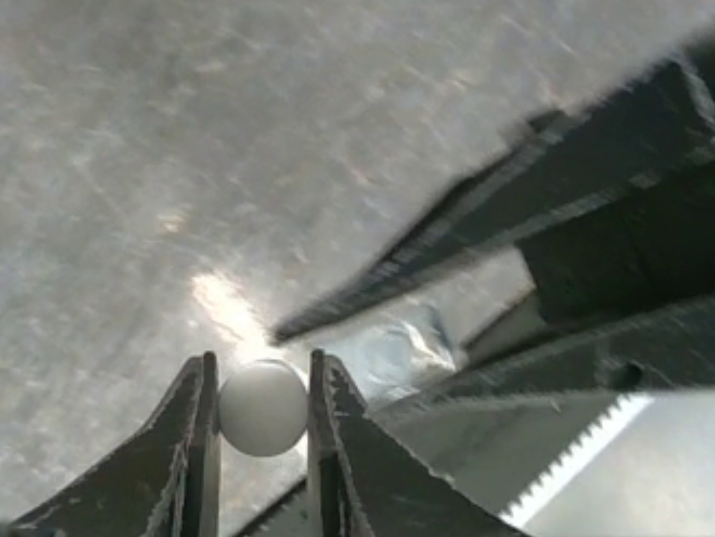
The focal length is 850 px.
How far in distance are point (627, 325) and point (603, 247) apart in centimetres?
3.4

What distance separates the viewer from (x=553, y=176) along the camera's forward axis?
191 millimetres

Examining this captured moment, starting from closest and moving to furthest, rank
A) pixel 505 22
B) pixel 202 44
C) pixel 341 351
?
1. pixel 341 351
2. pixel 202 44
3. pixel 505 22

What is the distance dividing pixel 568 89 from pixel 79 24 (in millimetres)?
359

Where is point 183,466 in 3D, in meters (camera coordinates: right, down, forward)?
(-0.020, 0.022, 0.094)

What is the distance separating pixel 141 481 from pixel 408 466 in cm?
2.9

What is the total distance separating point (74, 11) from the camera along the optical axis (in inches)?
19.57

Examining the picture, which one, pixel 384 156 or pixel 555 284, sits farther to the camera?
pixel 384 156

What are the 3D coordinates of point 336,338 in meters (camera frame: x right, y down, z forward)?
(-0.005, 0.016, 0.198)

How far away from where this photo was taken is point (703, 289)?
0.646 ft

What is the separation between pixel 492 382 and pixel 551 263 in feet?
0.144

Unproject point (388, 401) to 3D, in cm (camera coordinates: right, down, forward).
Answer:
(0.7, 3.1, 20.0)

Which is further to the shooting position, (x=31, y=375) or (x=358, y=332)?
(x=31, y=375)

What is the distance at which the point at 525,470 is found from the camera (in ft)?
2.050

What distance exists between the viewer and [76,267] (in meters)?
0.495

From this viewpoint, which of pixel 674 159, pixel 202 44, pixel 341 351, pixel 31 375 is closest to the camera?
pixel 674 159

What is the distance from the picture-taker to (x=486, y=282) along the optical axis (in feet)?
2.023

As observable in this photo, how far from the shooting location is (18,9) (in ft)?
1.586

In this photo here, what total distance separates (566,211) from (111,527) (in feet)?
0.455

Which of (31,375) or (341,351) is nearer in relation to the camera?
(341,351)

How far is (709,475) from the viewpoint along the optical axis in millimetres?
699

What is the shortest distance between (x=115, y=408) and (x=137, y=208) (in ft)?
0.401

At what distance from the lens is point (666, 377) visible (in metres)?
0.187
